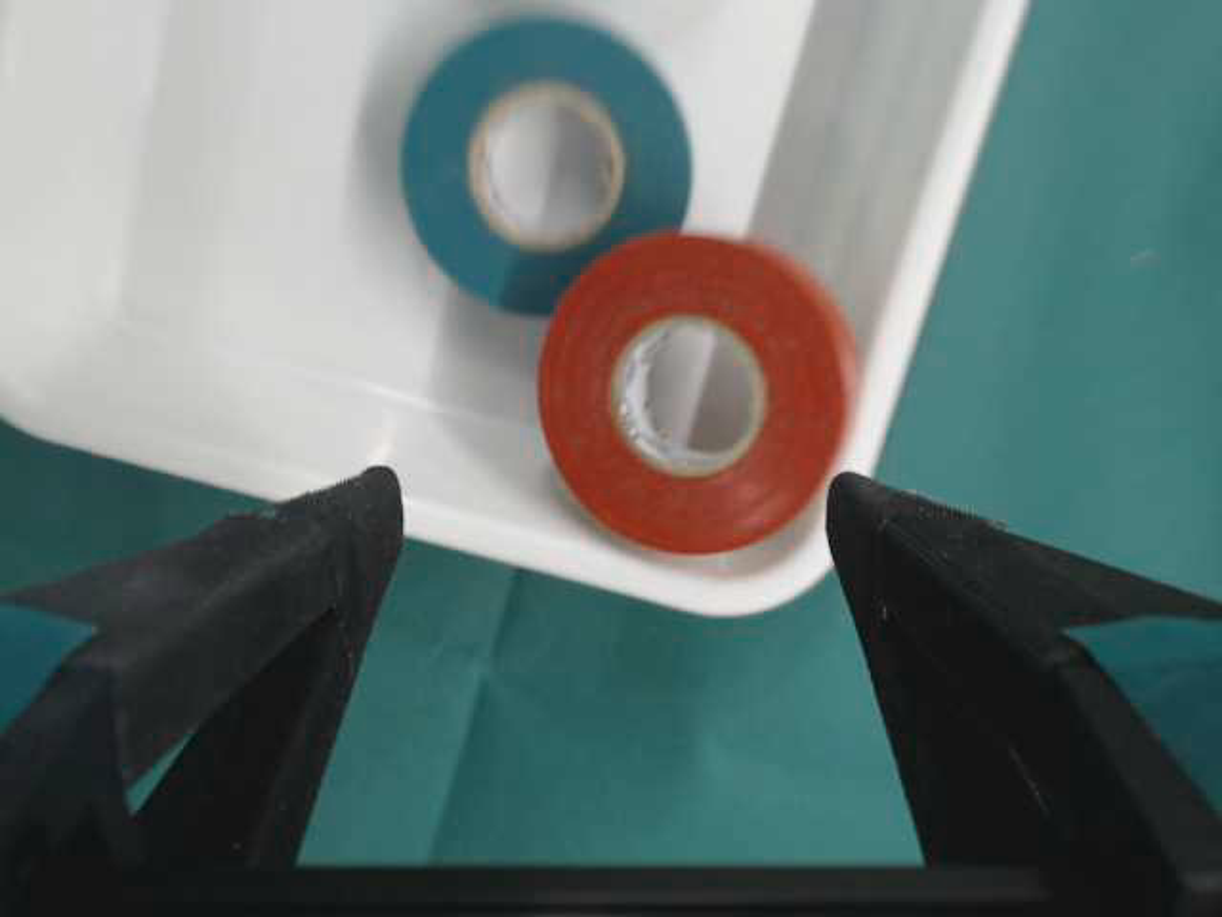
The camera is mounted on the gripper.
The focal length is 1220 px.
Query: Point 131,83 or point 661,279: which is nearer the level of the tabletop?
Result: point 131,83
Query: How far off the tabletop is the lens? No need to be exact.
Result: about 319 millimeters
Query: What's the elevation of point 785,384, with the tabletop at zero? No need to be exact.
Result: about 52 millimeters
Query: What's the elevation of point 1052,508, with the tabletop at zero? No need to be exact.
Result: about 0 millimeters
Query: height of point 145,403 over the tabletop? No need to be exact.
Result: about 23 millimeters
